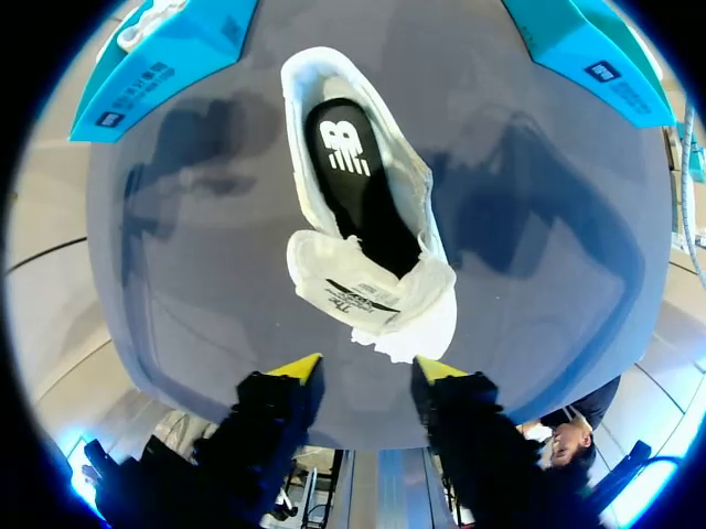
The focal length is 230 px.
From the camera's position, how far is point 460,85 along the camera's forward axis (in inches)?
7.32

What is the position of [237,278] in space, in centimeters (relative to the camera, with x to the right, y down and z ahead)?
(-16.1, 0.9, 25.4)

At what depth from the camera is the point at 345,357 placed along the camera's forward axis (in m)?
0.277

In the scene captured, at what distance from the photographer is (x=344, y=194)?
0.628ft

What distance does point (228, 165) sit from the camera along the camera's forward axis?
218mm

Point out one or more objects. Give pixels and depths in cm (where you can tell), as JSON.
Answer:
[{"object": "tongue", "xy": [370, 291]}, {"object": "black insole", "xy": [344, 154], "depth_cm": 17.8}]

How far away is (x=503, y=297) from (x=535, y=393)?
24.3 centimetres

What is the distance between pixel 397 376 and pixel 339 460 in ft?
3.653

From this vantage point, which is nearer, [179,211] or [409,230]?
[409,230]

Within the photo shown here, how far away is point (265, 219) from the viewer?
0.771 feet

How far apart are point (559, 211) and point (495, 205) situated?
0.352ft

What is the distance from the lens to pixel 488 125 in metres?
0.198

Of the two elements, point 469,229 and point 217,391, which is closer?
point 469,229

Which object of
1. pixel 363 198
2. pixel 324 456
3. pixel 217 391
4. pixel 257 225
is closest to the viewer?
pixel 363 198

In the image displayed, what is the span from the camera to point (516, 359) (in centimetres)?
27.6

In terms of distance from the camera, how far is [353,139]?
0.173m

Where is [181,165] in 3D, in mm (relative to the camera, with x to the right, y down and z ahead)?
(-255, -144, 216)

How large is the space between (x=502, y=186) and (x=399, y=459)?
741mm
